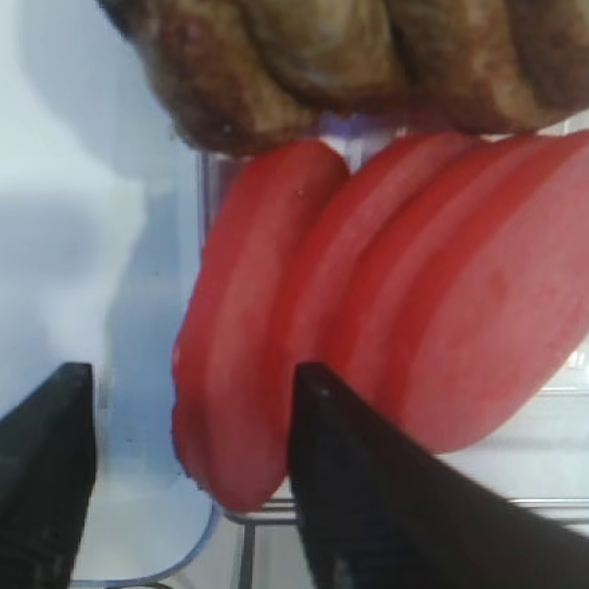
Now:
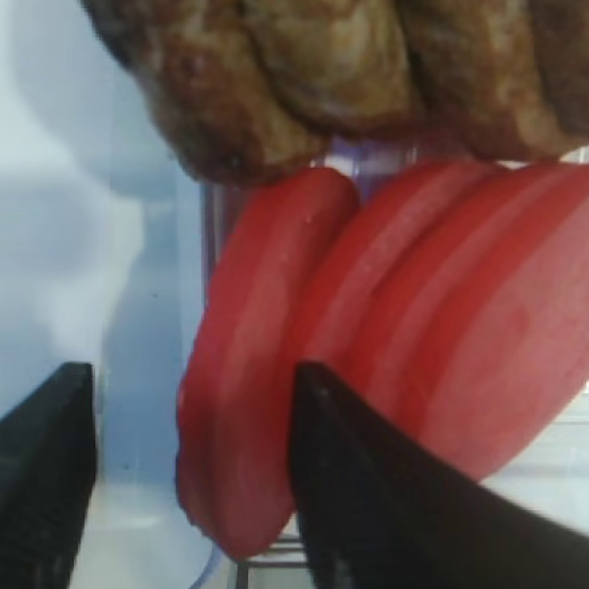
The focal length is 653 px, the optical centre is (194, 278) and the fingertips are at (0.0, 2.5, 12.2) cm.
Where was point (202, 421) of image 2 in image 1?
[196, 375]
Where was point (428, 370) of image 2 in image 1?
[411, 333]
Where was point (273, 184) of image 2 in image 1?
[263, 153]
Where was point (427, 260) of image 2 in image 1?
[409, 227]
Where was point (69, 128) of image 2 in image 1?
[74, 111]
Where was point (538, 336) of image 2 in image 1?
[518, 303]
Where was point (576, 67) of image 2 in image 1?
[548, 40]
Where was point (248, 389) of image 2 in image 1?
[240, 348]
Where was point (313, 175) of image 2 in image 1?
[303, 146]
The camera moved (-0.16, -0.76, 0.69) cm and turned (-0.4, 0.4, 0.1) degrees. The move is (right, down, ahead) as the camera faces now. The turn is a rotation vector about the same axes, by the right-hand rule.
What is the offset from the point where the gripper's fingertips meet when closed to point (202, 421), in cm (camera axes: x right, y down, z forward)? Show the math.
Same point in image 1: (196, 375)
Lens distortion: small
Without the rotation = (196, 375) rotated by (0.4, -0.4, -0.1) degrees = (192, 370)
Disparity in y = 370 - 421 = -51 px
Pixels from centre = 370 - 278 = 92 px
Depth = (focal length × move down - pixels from centre × move ahead) / disparity = (653 × (-0.76) - 92 × 0.69) / (-51) = (-496.28 - 63.48) / (-51) = -559.76 / (-51) = 11.0 cm
Right of the camera = (x - centre x) × depth / focal length = (202 - 194) × 11.0 / 653 = 0.1 cm
Down from the camera = (y - centre y) × depth / focal length = (421 - 278) × 11.0 / 653 = 2.4 cm
From the fingertips = (right, down, depth) - fingertips = (0.1, 2.4, 11.0) - (0.0, 2.5, 12.2) = (0.1, -0.1, -1.2) cm
Would the fingertips close on that exact spot? yes
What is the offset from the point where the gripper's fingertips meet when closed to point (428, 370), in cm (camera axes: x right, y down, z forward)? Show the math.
Same point in image 1: (411, 333)
Lens distortion: small
Without the rotation = (411, 333) rotated by (0.4, -0.4, -0.1) degrees = (406, 328)
Disparity in y = 328 - 370 = -42 px
Pixels from centre = 328 - 278 = 50 px
Depth = (focal length × move down - pixels from centre × move ahead) / disparity = (653 × (-0.76) - 50 × 0.69) / (-42) = (-496.28 - 34.5) / (-42) = -530.78 / (-42) = 12.6 cm
Right of the camera = (x - centre x) × depth / focal length = (428 - 194) × 12.6 / 653 = 4.5 cm
Down from the camera = (y - centre y) × depth / focal length = (370 - 278) × 12.6 / 653 = 1.8 cm
From the fingertips = (right, down, depth) - fingertips = (4.5, 1.8, 12.6) - (0.0, 2.5, 12.2) = (4.5, -0.7, 0.4) cm
Would the fingertips close on that exact spot? maybe
